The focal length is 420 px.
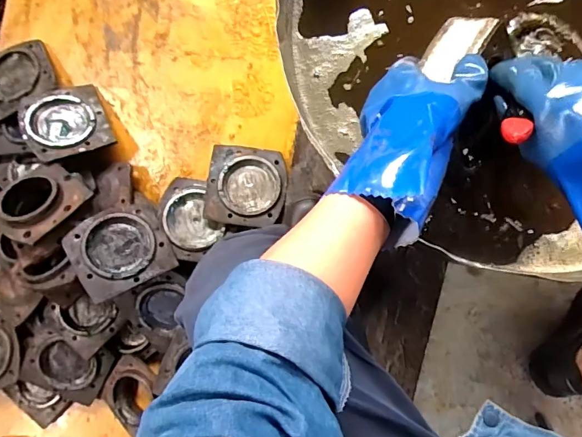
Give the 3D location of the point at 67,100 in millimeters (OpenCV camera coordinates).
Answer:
(-463, -245, 952)

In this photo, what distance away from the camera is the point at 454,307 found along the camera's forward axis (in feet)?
2.457

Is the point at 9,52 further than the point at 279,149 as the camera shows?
Yes

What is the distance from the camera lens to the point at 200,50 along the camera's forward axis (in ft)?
2.970

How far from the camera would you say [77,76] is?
3.235ft

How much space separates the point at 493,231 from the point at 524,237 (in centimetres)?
3.7

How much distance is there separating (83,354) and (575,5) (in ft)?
3.305

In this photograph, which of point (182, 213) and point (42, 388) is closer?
point (182, 213)

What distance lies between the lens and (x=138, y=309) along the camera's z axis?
0.852m

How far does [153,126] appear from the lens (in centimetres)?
93.4

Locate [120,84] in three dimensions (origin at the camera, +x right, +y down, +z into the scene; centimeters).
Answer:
(-35.7, -28.2, 95.6)

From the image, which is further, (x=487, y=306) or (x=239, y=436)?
(x=487, y=306)

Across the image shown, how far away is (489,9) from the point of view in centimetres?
47.6

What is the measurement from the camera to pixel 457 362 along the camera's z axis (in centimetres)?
74.8

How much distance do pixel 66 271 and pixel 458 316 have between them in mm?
726

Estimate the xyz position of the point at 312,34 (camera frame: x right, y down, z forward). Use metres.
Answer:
(0.027, -0.220, 0.518)

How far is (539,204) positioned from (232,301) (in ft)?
1.233

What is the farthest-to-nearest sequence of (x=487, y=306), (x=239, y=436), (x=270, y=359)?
(x=487, y=306), (x=270, y=359), (x=239, y=436)

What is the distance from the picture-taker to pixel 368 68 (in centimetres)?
50.5

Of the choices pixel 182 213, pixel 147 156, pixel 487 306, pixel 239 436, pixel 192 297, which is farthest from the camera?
pixel 147 156

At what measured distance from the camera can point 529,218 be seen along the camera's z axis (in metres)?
0.462

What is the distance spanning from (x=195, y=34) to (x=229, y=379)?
0.830 meters

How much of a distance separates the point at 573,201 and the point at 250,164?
610 mm
